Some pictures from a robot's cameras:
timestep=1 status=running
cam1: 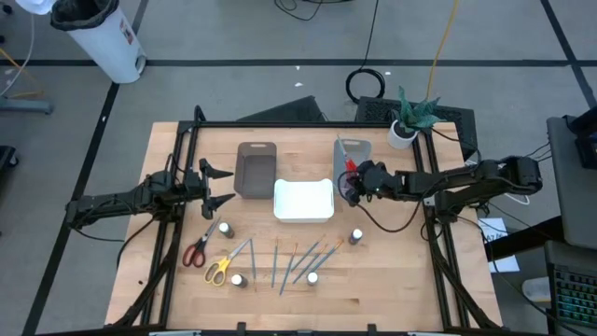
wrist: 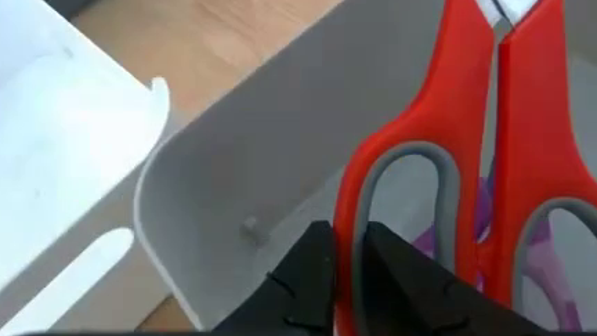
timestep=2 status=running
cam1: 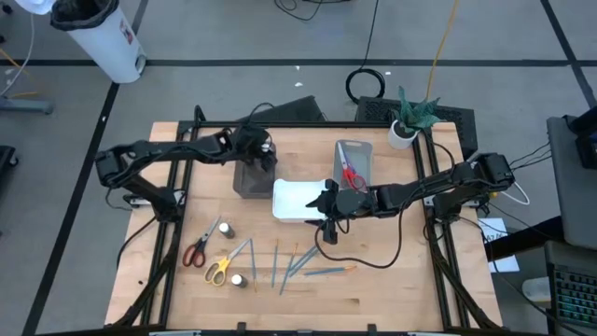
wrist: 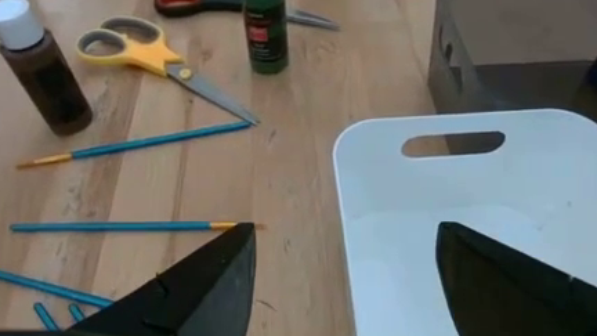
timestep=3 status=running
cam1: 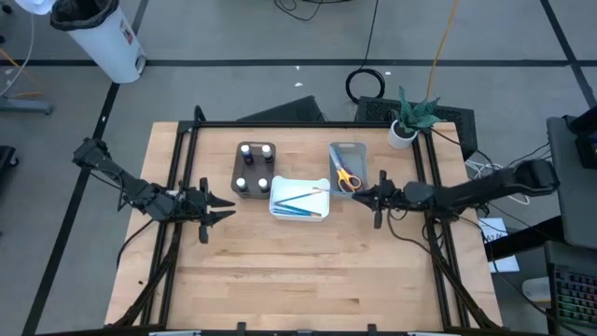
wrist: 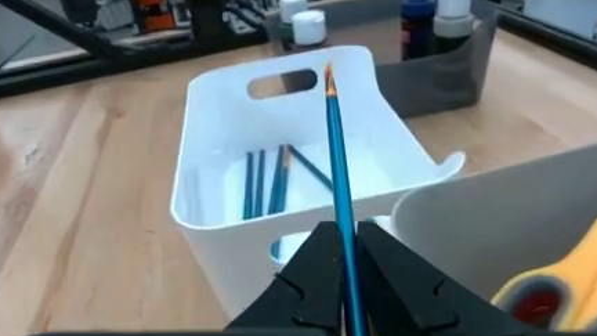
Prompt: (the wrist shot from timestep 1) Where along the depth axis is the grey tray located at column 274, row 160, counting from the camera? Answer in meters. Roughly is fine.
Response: 0.16 meters

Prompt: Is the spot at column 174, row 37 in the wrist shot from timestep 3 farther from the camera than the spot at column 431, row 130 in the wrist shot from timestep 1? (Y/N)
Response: Y

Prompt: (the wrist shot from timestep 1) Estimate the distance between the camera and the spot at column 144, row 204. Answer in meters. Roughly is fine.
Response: 0.12 meters

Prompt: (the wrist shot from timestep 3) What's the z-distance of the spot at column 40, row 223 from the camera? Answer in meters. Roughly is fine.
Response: 0.35 meters

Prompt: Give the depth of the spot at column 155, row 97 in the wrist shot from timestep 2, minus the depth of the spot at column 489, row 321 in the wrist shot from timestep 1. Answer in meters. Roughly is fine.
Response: 0.30 meters

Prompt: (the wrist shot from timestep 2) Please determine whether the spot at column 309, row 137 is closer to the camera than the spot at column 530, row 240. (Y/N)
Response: N

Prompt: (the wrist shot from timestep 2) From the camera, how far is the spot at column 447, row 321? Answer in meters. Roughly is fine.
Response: 0.25 meters

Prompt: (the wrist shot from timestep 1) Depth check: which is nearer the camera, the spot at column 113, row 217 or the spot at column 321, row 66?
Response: the spot at column 113, row 217

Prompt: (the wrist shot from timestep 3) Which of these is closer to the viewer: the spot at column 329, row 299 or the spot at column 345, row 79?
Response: the spot at column 329, row 299

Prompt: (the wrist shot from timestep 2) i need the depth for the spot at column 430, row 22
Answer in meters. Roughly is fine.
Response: 0.41 meters

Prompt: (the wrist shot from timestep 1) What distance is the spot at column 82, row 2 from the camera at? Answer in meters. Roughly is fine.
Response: 0.29 meters

